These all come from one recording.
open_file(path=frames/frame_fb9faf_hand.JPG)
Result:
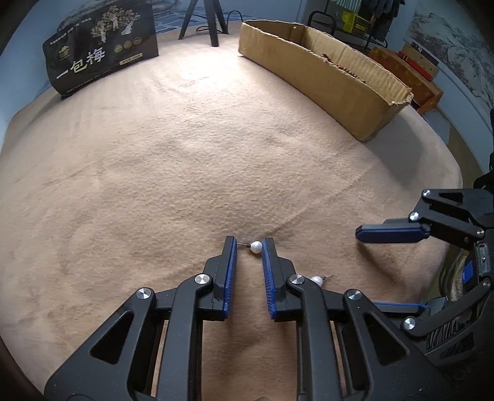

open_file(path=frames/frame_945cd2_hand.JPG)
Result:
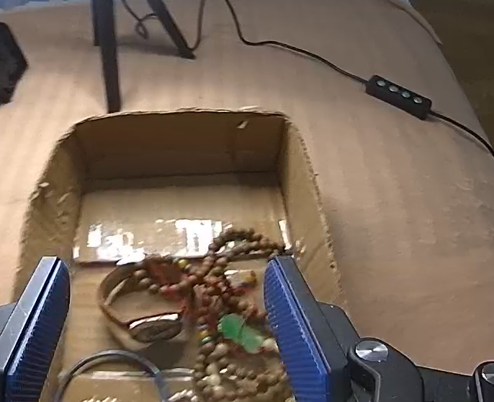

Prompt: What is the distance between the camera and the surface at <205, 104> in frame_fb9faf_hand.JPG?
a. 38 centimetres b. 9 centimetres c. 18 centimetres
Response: c

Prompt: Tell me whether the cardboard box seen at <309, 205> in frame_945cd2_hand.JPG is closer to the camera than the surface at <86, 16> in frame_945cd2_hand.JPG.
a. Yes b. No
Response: a

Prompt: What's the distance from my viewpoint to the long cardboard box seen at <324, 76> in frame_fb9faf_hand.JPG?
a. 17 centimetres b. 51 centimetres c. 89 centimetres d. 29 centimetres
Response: a

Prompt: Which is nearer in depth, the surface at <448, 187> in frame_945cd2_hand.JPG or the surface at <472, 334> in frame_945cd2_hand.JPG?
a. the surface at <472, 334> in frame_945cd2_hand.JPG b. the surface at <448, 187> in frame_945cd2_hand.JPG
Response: a

